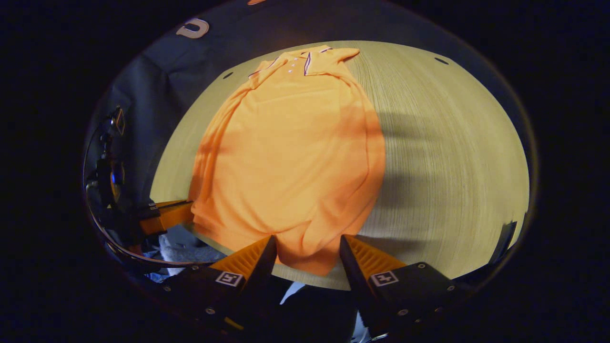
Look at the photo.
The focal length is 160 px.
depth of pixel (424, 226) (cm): 11
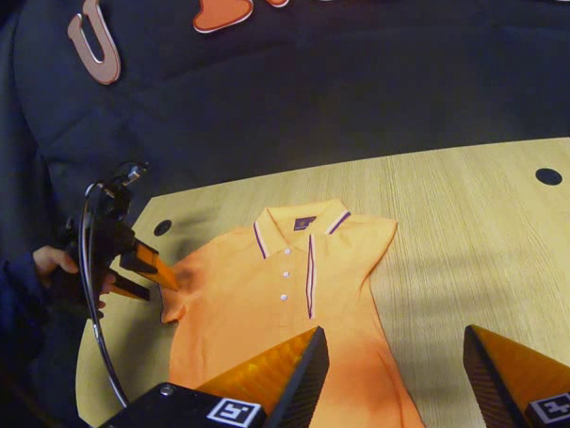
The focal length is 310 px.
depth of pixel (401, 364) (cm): 27
